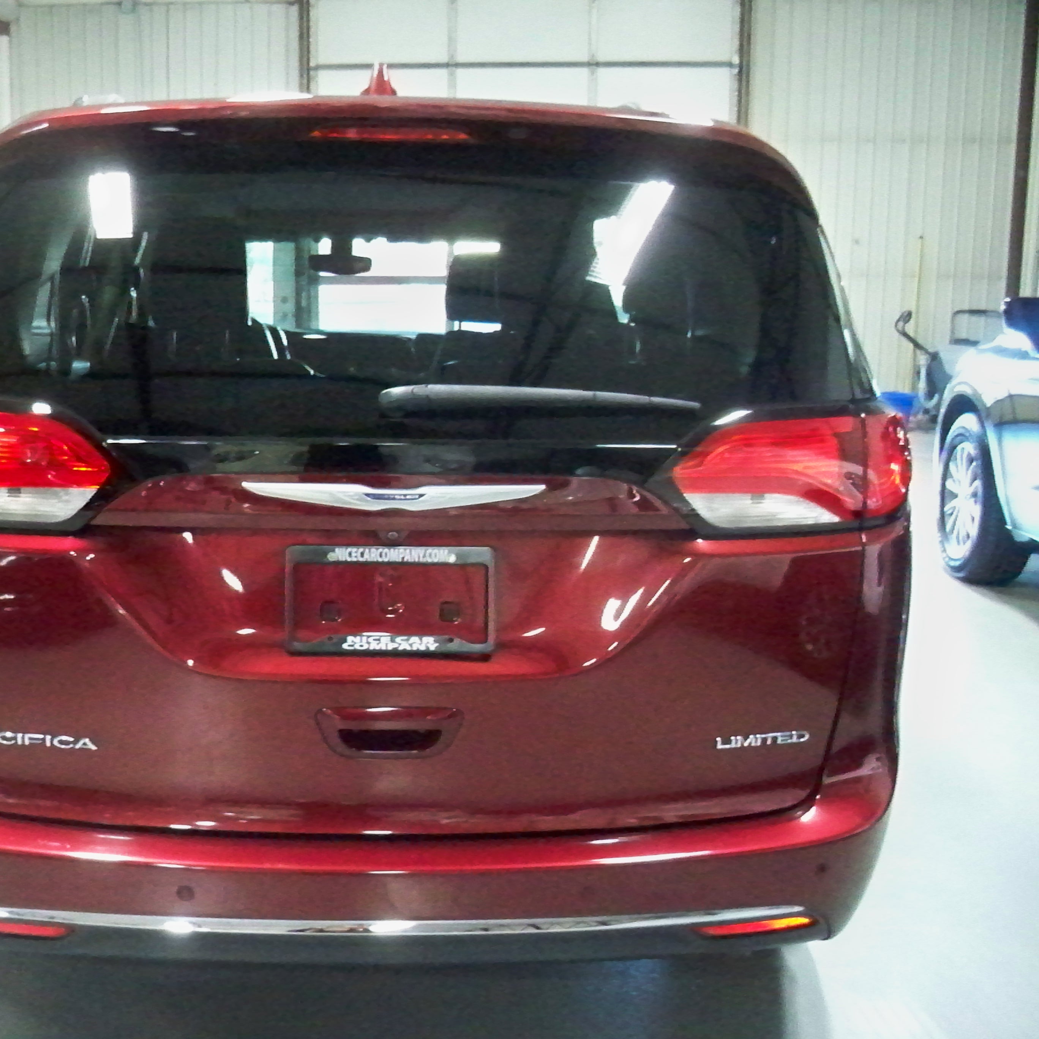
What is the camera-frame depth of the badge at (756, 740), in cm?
214.6
